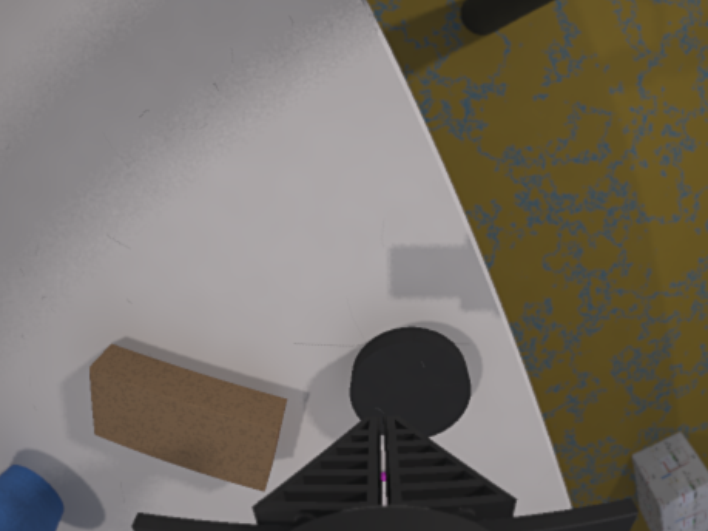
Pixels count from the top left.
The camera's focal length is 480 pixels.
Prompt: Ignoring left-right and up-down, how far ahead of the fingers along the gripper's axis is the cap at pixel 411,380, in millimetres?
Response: 62 millimetres from the fingertips.

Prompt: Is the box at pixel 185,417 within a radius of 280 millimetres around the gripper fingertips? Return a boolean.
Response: true

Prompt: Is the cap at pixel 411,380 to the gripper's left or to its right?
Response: For the cap at pixel 411,380, it's right.

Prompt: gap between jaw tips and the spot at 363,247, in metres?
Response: About 0.086 metres from the spot at 363,247.

